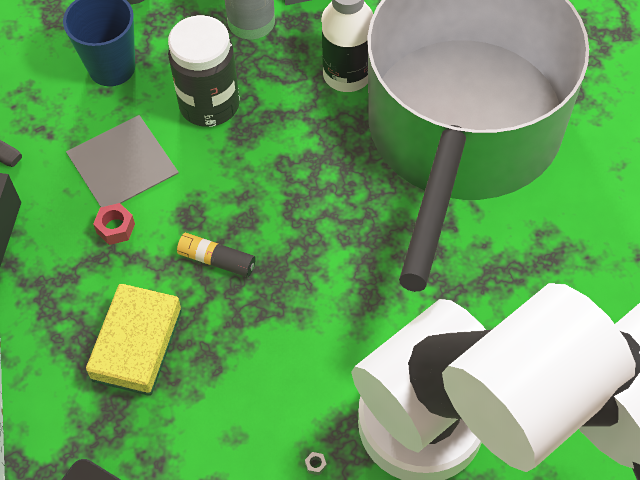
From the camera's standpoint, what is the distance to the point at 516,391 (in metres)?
0.678

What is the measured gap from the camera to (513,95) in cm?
114.9

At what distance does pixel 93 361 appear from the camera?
98.7cm

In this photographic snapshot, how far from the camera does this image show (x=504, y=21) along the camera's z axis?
114.8cm

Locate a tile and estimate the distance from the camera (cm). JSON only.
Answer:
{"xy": [122, 162], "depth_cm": 111.9}

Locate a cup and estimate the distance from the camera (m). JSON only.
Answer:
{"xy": [100, 28], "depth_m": 1.162}

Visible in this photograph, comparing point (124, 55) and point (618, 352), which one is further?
point (124, 55)

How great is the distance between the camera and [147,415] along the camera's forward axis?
3.253 feet

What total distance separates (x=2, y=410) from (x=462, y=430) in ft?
1.295

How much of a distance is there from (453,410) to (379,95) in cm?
34.8

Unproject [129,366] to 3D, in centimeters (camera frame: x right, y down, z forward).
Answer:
(-16.3, 10.8, 98.5)

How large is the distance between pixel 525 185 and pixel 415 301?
0.540 ft

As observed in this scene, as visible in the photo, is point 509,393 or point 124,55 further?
point 124,55

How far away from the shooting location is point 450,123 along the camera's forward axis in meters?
1.133

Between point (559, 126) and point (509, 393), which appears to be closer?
point (509, 393)

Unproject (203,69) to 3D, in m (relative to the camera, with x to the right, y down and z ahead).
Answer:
(-0.107, -0.157, 1.060)

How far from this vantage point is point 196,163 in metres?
1.120

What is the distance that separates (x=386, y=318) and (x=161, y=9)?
1.409 feet

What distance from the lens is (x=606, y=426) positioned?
0.743 meters
